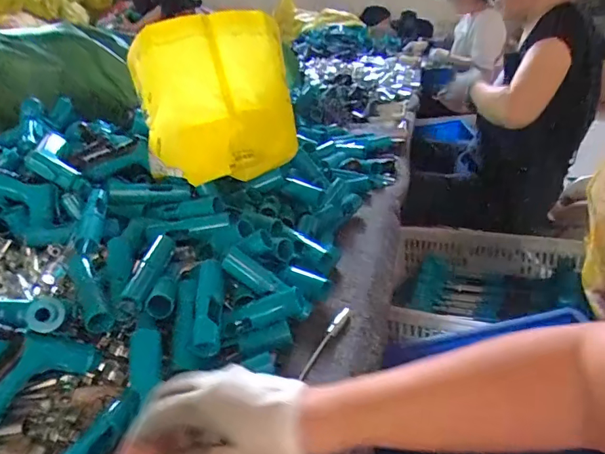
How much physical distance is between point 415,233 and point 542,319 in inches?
24.73

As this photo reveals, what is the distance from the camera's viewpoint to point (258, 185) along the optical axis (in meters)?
0.739

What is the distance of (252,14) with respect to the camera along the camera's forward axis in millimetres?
716

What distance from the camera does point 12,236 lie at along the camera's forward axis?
0.664 meters

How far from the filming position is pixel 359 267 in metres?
0.653

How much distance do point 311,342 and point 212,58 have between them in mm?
448

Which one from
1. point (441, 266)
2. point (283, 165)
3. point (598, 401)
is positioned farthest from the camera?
point (441, 266)

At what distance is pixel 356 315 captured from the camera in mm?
551

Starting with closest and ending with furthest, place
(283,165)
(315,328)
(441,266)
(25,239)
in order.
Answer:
(315,328) < (25,239) < (283,165) < (441,266)

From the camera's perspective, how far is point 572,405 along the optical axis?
30.7 centimetres

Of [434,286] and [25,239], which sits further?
[434,286]

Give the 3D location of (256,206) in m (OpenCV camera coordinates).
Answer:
(-0.070, -0.030, 0.689)

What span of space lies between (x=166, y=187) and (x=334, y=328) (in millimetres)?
373

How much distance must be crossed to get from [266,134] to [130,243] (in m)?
0.265

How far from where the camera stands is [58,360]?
1.595 feet

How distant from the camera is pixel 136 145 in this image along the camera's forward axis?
76.1 cm

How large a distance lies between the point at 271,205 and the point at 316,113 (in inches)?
24.50

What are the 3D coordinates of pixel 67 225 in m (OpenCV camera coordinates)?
(-0.334, -0.002, 0.652)

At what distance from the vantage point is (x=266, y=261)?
0.563 m

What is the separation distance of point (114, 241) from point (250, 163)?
0.752 feet

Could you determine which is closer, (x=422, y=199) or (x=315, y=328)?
(x=315, y=328)

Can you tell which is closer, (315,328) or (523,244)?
(315,328)

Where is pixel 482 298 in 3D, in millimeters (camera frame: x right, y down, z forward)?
(497, 196, 1265)
